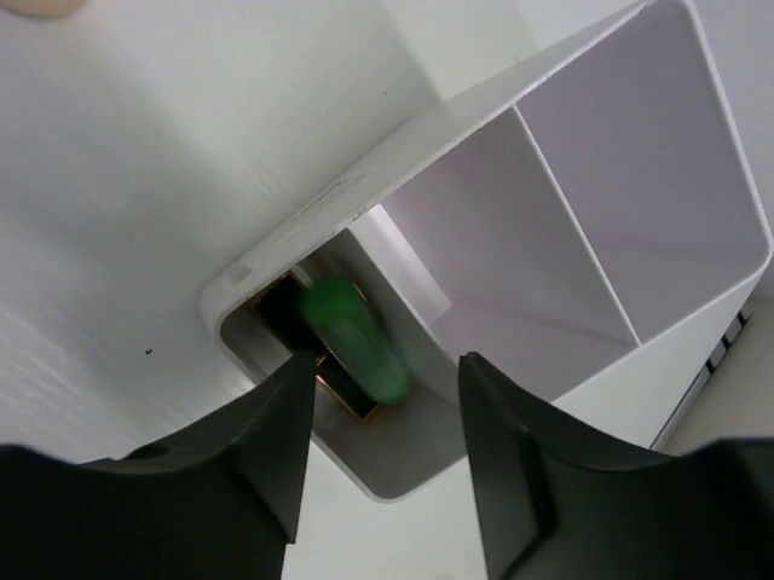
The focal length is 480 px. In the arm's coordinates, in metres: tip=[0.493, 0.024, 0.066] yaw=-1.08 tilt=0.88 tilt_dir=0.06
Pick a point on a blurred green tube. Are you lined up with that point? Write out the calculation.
Blurred green tube: at (359, 344)
Spot straight below the gripper: (339, 343)
Gap right in the image ≈ 0.008 m
Gap up in the image ≈ -0.001 m
Image right, in the arm's axes = (cos(yaw), sin(yaw)) = (cos(-1.08), sin(-1.08)) = (0.471, -0.882)
Image up, in the arm's axes = (-sin(yaw), cos(yaw)) = (0.882, 0.471)
Move = gap right × image right + gap up × image up = 0.008 × (0.471, -0.882) + (-0.001) × (0.882, 0.471) = (0.003, -0.008) m
Goal = tip + move = (0.493, 0.024) + (0.003, -0.008) = (0.496, 0.016) m
Length of the move = √(0.003² + (-0.008)²) = 0.009 m
Lined up (within 0.02 m)? 0.009 < 0.02, so yes
